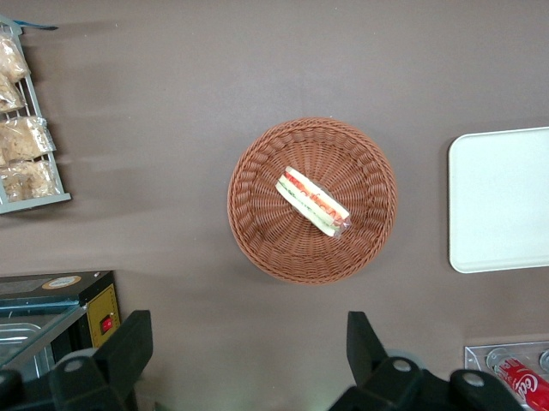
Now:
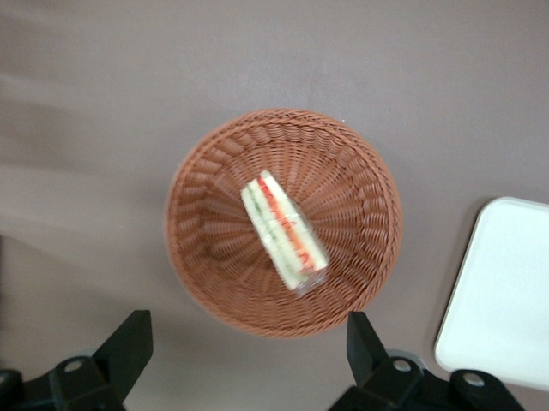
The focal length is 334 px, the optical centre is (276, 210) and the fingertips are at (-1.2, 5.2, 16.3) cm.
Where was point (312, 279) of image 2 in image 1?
[343, 226]
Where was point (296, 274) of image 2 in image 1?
[331, 225]
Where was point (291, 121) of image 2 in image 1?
[296, 127]
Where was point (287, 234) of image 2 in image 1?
[317, 202]
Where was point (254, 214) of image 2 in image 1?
[289, 197]
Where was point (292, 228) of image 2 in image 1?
[318, 197]
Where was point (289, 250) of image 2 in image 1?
[321, 212]
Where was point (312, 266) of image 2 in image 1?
[340, 217]
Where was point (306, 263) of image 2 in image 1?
[335, 216]
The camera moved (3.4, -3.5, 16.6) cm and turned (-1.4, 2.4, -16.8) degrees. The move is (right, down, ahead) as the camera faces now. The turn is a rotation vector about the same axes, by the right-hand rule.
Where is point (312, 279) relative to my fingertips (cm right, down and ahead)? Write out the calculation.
In image 1: (343, 226)
Lens distortion: small
With the camera's turn undone = (343, 226) rotated by (1.4, -2.4, 16.8) degrees = (322, 234)
Parallax in y = 234 - 279 = -45 px
Pixels from centre = 234 - 210 = 24 px
Depth = (focal length * move down - pixels from centre * move ahead) / parallax = (334 * (-3.5) - 24 * 16.6) / (-45) = (-1169 - 398.4) / (-45) = -1567.4 / (-45) = 34.8 cm
Right of the camera = (x - centre x) * depth / focal length = (312 - 276) * 34.8 / 334 = 3.8 cm
Down from the camera = (y - centre y) * depth / focal length = (279 - 210) * 34.8 / 334 = 7.2 cm
From the fingertips = (right, down, depth) - fingertips = (3.8, 7.2, 34.8) - (-1.2, 5.2, 16.3) = (5.0, 2.0, 18.5) cm
If I closed now, would that point be between the fingertips? no
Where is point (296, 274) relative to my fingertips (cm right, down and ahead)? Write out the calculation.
In image 1: (331, 225)
Lens distortion: small
With the camera's turn undone = (331, 225) rotated by (1.4, -2.4, 16.8) degrees = (311, 230)
Parallax in y = 230 - 274 = -44 px
Pixels from centre = 230 - 210 = 20 px
Depth = (focal length * move down - pixels from centre * move ahead) / parallax = (334 * (-3.5) - 20 * 16.6) / (-44) = (-1169 - 332) / (-44) = -1501 / (-44) = 34.1 cm
Right of the camera = (x - centre x) * depth / focal length = (296 - 276) * 34.1 / 334 = 2.0 cm
Down from the camera = (y - centre y) * depth / focal length = (274 - 210) * 34.1 / 334 = 6.5 cm
From the fingertips = (right, down, depth) - fingertips = (2.0, 6.5, 34.1) - (-1.2, 5.2, 16.3) = (3.2, 1.3, 17.8) cm
If I closed now, would that point be between the fingertips? no
